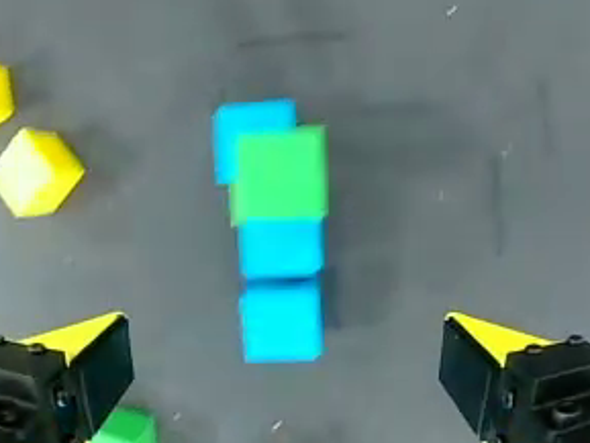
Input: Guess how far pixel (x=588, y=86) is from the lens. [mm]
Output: 182 millimeters
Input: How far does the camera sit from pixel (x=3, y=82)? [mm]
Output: 196 millimeters
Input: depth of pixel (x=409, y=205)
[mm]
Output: 196 millimeters
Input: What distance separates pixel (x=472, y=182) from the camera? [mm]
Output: 193 millimeters
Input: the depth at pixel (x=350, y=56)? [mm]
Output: 191 millimeters
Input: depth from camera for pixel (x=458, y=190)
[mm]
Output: 193 millimeters
